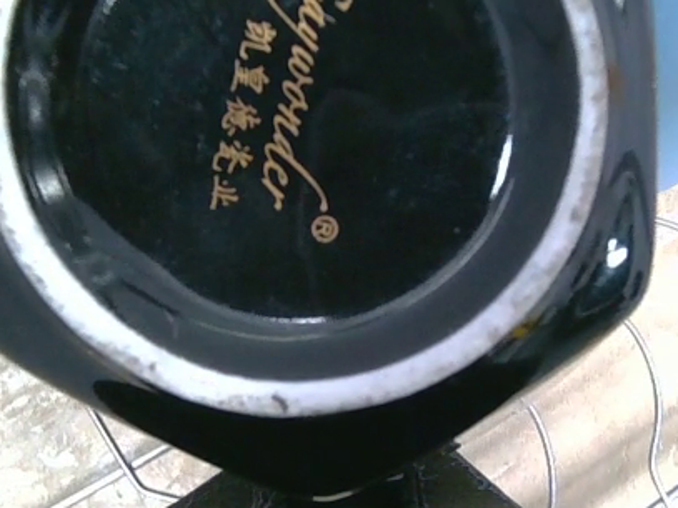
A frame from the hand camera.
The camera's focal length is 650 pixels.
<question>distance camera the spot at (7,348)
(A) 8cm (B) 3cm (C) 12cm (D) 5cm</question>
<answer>A</answer>
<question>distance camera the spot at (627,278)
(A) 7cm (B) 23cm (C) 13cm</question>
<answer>A</answer>
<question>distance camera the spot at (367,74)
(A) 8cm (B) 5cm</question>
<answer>A</answer>
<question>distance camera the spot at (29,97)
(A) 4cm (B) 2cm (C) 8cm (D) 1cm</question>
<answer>C</answer>
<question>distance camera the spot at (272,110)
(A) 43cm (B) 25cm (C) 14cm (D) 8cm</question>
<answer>D</answer>
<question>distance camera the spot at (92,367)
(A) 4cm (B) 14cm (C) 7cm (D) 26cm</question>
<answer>C</answer>
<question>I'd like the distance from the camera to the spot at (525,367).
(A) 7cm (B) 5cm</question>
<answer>A</answer>
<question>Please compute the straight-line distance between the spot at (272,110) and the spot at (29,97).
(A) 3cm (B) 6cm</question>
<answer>A</answer>
